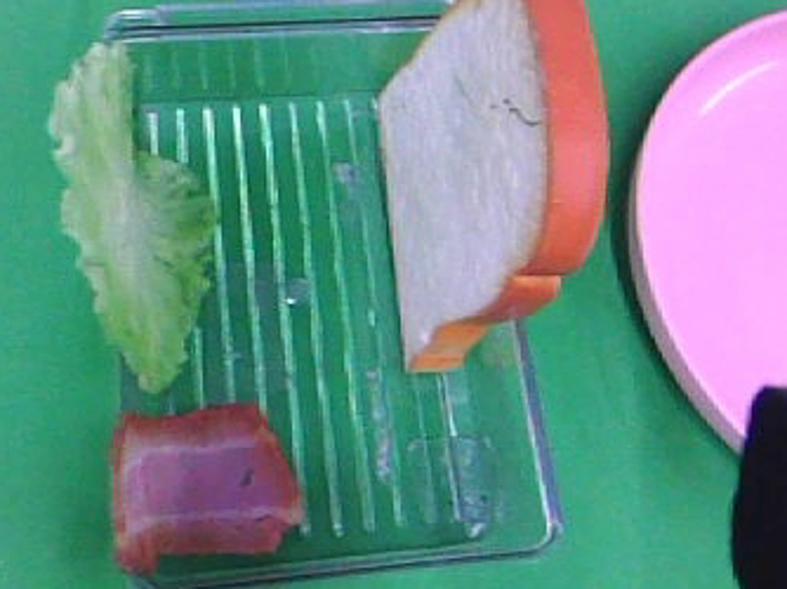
Question: Which side of the image would the bacon move toward on its way to the tray @ x=418, y=467, the left or the right?
a) right
b) left
Answer: a

Question: Is the green lettuce leaf to the right of the tray @ x=418, y=467 or to the left of it, in the image?
a) left
b) right
Answer: a

Question: To drag the green lettuce leaf across to the tray @ x=418, y=467, does it go up or down in the image?
a) down
b) up
Answer: a

Question: Hey, can you tell me if the bacon is wider than 2 centimetres?
a) Yes
b) No
Answer: a

Question: Compared to the bacon, which way vertically is the green lettuce leaf in the image, down or up?
a) up
b) down
Answer: a

